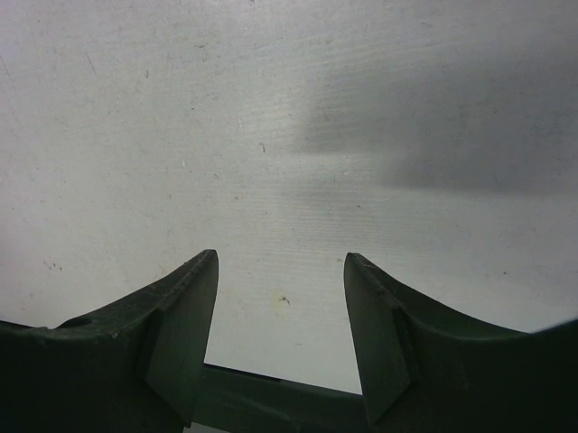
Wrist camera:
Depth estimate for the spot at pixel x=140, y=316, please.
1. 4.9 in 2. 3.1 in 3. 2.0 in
2
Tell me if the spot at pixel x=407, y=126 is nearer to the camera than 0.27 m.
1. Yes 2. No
1
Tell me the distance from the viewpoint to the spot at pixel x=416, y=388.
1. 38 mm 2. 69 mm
2
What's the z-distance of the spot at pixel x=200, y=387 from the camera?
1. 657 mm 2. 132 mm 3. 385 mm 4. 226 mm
3
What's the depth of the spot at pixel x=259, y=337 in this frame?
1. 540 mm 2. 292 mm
2
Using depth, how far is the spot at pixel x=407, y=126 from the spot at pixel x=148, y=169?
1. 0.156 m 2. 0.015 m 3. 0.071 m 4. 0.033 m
1
